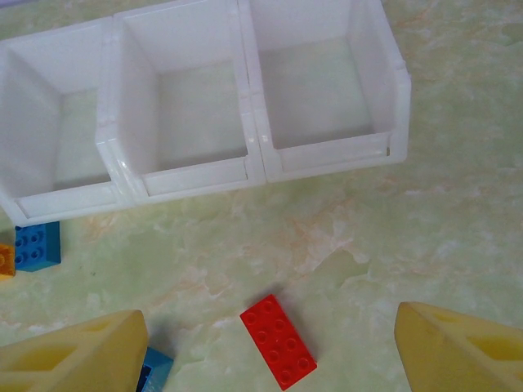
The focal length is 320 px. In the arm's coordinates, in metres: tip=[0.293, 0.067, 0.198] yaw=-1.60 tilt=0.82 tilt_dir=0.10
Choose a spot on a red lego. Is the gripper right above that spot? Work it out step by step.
Red lego: pixel (278, 340)
Going straight down, the gripper lands at: (303, 321)
Error right in the image ≈ -0.020 m
Error up in the image ≈ -0.014 m
Image right, in the arm's axes = (cos(yaw), sin(yaw)) = (cos(-1.60), sin(-1.60)) = (-0.029, -1.000)
Image up, in the arm's axes = (-sin(yaw), cos(yaw)) = (1.000, -0.029)
Move = error right · image right + error up · image up = -0.020 · (-0.029, -1.000) + (-0.014) · (1.000, -0.029) = (-0.013, 0.020) m
Goal = tip + move = (0.293, 0.067) + (-0.013, 0.020) = (0.280, 0.087) m
Length of the move = √((-0.013)² + 0.020²) = 0.024 m
Lined up (within 0.02 m)? 0.024 ≥ 0.02, so no
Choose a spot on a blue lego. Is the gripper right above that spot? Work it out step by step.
Blue lego: pixel (37, 246)
Going straight down, the gripper lands at: (303, 321)
Error right in the image ≈ -0.247 m
Error up in the image ≈ 0.072 m
Image right, in the arm's axes = (cos(yaw), sin(yaw)) = (cos(-1.60), sin(-1.60)) = (-0.029, -1.000)
Image up, in the arm's axes = (-sin(yaw), cos(yaw)) = (1.000, -0.029)
Move = error right · image right + error up · image up = -0.247 · (-0.029, -1.000) + 0.072 · (1.000, -0.029) = (0.079, 0.245) m
Goal = tip + move = (0.293, 0.067) + (0.079, 0.245) = (0.372, 0.312) m
Length of the move = √(0.079² + 0.245²) = 0.257 m
Lined up (within 0.02 m)? 0.257 ≥ 0.02, so no
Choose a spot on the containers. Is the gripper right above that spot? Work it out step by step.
Containers: pixel (254, 156)
Going straight down, the gripper lands at: (303, 321)
Error right in the image ≈ -0.029 m
Error up in the image ≈ 0.128 m
Image right, in the arm's axes = (cos(yaw), sin(yaw)) = (cos(-1.60), sin(-1.60)) = (-0.029, -1.000)
Image up, in the arm's axes = (-sin(yaw), cos(yaw)) = (1.000, -0.029)
Move = error right · image right + error up · image up = -0.029 · (-0.029, -1.000) + 0.128 · (1.000, -0.029) = (0.129, 0.025) m
Goal = tip + move = (0.293, 0.067) + (0.129, 0.025) = (0.422, 0.092) m
Length of the move = √(0.129² + 0.025²) = 0.131 m
Lined up (within 0.02 m)? 0.131 ≥ 0.02, so no
